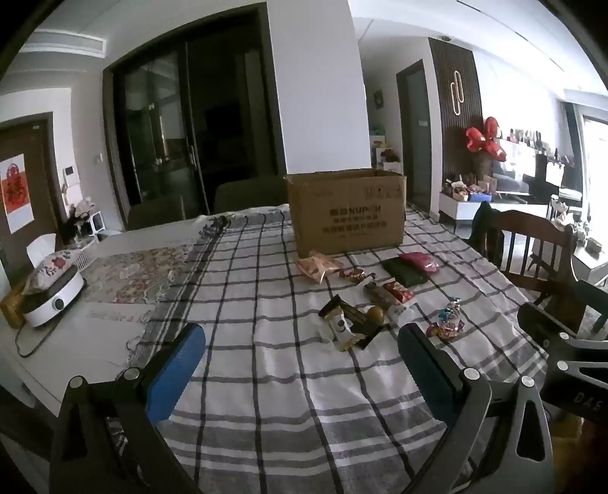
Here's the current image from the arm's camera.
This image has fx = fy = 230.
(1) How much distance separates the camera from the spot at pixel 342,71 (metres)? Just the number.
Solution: 1.18
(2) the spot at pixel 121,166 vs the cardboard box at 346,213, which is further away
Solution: spot at pixel 121,166
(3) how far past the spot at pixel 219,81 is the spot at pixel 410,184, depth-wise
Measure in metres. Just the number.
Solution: 1.90
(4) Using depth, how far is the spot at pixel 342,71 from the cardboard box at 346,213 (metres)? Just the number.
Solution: 1.41
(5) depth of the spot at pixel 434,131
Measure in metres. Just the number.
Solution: 2.09
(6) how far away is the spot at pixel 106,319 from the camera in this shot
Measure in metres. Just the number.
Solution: 0.33
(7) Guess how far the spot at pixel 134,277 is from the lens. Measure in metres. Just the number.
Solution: 0.48
